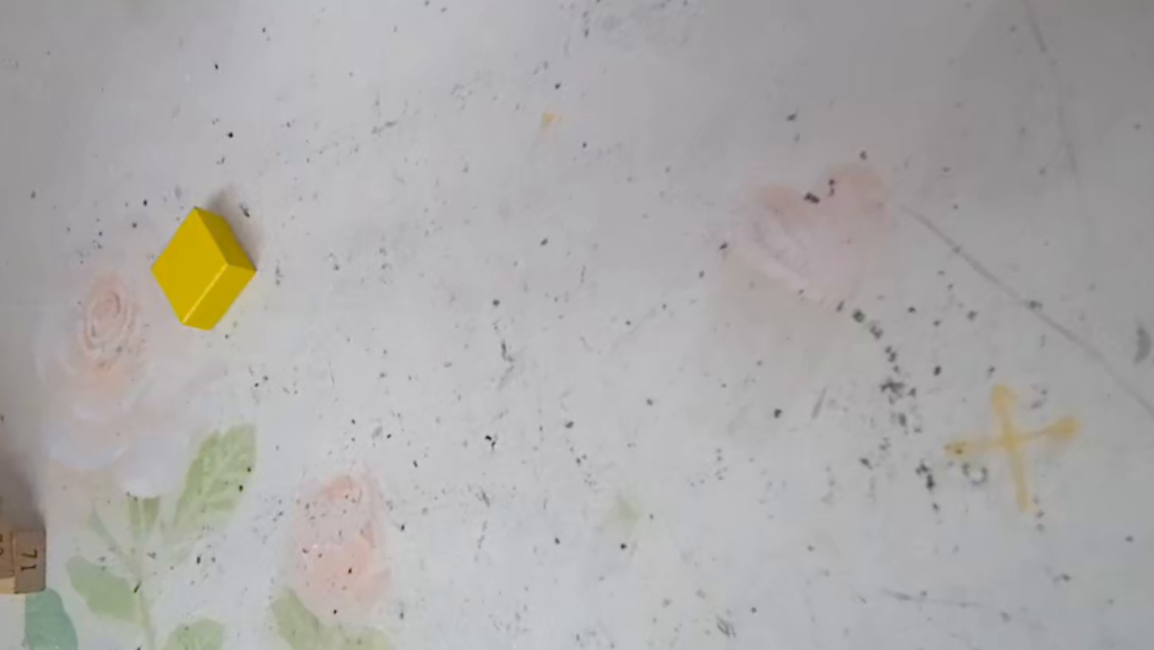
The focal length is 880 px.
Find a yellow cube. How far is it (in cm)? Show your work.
Pixel: (203, 268)
Endpoints: (174, 308), (231, 231)
Size in the image = √((231 - 174)² + (308 - 231)²) = 96 px
True size ≈ 3.5 cm
Depth = focal length · true size / size in the image = 880 · 3.5 / 96 = 32.1 cm
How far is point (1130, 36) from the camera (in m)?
0.197
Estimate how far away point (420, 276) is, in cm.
29.3
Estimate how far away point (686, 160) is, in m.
0.248
